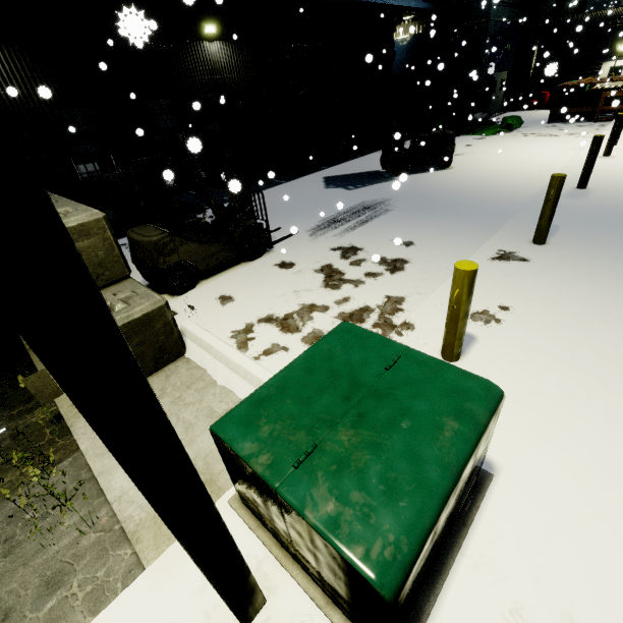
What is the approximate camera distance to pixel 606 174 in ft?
29.2

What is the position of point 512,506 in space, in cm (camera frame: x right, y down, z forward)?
(149, 145, 242)

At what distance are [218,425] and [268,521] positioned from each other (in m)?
0.78

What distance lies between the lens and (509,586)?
6.70 ft

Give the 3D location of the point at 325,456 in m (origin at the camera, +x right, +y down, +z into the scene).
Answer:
(0.07, 0.79, 1.77)

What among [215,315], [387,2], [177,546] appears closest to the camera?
[177,546]

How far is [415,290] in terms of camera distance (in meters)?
5.28

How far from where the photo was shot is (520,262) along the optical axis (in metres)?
5.40

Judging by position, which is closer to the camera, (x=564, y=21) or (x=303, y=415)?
(x=303, y=415)

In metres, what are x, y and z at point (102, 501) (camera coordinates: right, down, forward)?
(-2.20, 2.00, 3.40)

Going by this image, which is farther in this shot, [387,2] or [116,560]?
[387,2]

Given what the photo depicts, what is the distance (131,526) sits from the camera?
283 cm

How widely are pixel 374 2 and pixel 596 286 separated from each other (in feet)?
49.5

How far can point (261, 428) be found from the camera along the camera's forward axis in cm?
196

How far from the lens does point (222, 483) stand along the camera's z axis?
10.1ft

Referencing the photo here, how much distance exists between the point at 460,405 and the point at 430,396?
0.17 m

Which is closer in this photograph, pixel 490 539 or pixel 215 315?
pixel 490 539

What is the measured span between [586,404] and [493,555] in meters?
1.78

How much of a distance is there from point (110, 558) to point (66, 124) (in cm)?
1512

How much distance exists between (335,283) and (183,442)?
11.3 feet

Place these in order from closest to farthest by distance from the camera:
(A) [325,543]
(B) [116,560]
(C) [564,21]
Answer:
(A) [325,543], (B) [116,560], (C) [564,21]

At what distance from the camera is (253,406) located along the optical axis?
6.89 ft

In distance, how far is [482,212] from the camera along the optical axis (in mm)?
7942
